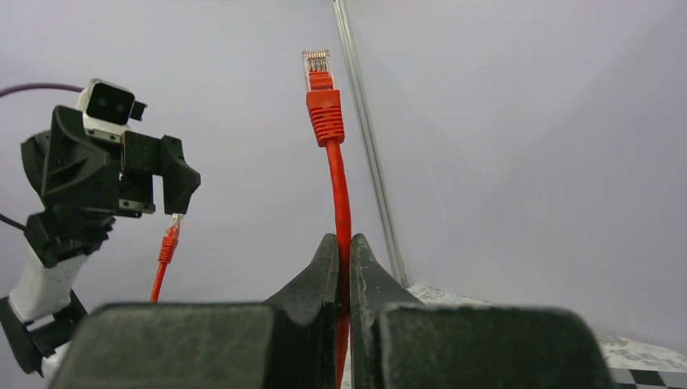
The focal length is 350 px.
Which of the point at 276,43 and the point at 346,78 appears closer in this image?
the point at 276,43

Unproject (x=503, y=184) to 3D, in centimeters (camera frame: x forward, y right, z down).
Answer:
(80.0, 35.9, -3.3)

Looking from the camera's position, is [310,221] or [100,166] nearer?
[100,166]

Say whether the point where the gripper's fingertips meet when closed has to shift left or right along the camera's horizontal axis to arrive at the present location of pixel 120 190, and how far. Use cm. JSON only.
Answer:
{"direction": "left", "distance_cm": 23.9}

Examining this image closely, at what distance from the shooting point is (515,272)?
0.836 meters

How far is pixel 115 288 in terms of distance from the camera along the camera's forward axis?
737 millimetres

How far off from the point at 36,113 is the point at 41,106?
0.018 m

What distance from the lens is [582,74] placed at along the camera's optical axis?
0.621 m

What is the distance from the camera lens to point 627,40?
56.2cm

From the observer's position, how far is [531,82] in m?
0.694

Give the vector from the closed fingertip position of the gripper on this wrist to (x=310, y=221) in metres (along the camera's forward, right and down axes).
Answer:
(0.855, -0.102, 0.047)

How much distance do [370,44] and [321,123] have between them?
971 mm

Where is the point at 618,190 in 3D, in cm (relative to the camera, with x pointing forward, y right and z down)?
(62.4, 48.9, -1.4)

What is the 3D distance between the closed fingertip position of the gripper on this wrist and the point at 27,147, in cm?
44.7

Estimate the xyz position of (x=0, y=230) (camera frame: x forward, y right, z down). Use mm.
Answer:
(647, -645, 59)

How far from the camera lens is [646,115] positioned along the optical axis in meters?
0.566

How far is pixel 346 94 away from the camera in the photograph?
1.078m

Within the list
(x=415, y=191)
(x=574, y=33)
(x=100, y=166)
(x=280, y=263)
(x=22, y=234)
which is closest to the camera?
(x=100, y=166)

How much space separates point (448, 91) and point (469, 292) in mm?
541

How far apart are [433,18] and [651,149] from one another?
0.523 meters

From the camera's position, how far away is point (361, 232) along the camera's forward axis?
1.104m

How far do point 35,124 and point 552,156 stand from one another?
1.023m

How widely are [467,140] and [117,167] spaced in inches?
28.52

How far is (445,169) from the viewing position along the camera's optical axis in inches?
36.10

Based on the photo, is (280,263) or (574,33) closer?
(574,33)

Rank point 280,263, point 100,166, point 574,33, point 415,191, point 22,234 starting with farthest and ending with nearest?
point 415,191, point 280,263, point 22,234, point 574,33, point 100,166

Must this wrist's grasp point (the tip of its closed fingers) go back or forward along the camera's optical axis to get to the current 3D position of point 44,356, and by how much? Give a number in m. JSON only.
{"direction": "forward", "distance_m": 0.375}
